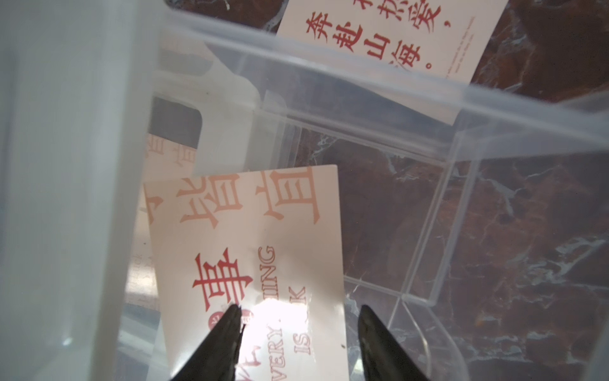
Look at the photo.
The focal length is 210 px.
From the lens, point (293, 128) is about 6.8 inches away.
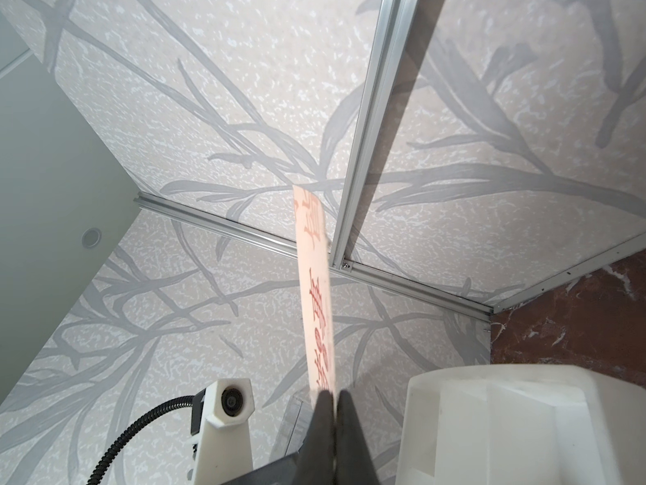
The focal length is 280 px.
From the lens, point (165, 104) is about 18.6 inches away.
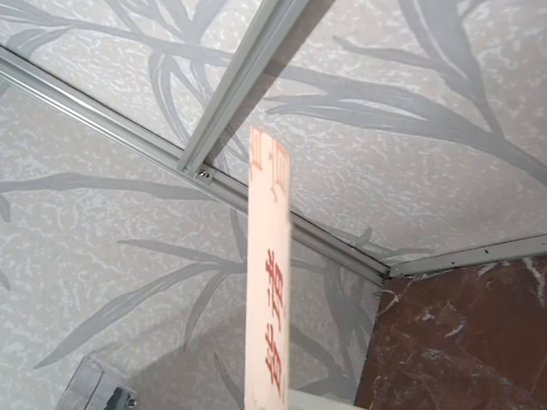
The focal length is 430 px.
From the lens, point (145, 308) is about 26.1 inches away.
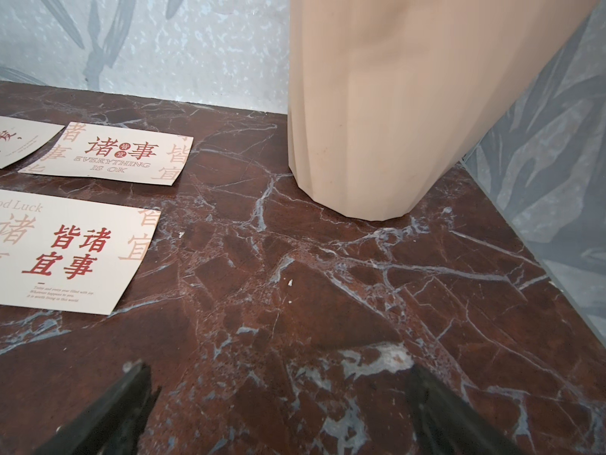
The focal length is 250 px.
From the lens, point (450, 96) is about 6.5 inches away.
